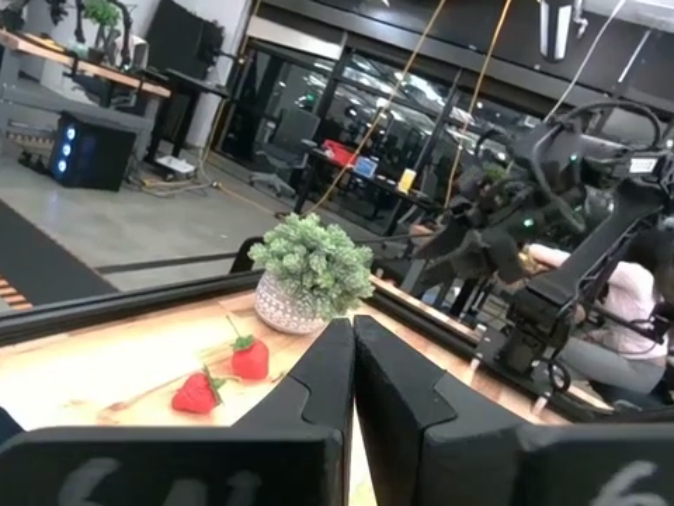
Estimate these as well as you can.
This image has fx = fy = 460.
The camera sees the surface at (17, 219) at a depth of 2.229 meters.
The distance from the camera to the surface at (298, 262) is 0.509 meters.
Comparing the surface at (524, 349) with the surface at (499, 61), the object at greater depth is the surface at (499, 61).
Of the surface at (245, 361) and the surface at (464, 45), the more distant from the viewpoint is the surface at (464, 45).
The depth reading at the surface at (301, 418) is 0.060 meters.
